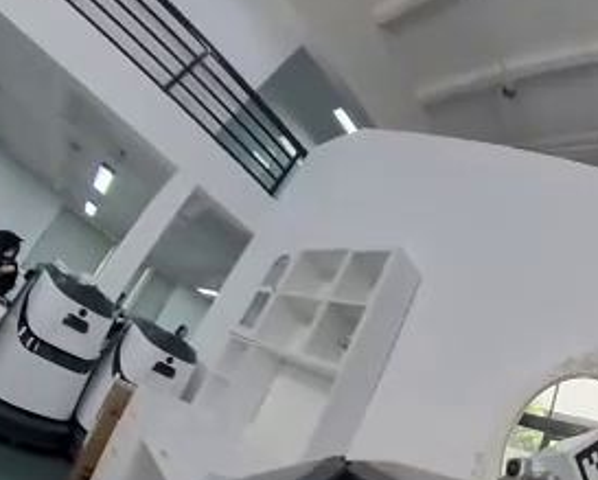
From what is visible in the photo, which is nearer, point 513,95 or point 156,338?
point 156,338

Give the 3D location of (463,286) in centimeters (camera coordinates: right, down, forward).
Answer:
(78.8, 20.6, 146.0)

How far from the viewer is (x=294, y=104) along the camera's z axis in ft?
18.863

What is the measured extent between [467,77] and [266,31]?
3.386 m

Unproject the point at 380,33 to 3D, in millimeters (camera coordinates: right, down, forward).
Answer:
(1301, -3597, 5295)

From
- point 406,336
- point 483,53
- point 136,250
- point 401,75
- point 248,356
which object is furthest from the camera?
point 401,75

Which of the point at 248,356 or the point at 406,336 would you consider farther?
the point at 248,356

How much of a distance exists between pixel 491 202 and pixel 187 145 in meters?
2.835

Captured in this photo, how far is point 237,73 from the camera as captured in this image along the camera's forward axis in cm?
373.7

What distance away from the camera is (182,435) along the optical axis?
1343 millimetres

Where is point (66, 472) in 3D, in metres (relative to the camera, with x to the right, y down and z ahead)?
(-1.495, 1.357, 1.547)

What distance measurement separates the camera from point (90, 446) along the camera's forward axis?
5.177 ft

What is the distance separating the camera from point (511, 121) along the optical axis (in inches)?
205.05

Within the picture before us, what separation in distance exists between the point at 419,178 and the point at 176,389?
2345 mm

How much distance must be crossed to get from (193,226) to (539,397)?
4.732 m

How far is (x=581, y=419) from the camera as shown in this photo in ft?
2.507

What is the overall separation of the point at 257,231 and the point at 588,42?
17.677 ft

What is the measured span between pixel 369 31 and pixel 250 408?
5.758 meters

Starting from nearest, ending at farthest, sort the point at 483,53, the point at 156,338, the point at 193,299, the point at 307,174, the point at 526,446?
the point at 526,446 < the point at 156,338 < the point at 307,174 < the point at 483,53 < the point at 193,299

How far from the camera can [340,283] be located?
1.722 metres

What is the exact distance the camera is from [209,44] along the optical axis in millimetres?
3534

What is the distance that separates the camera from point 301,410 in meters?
1.629

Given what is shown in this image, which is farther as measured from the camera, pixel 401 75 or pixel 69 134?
pixel 401 75
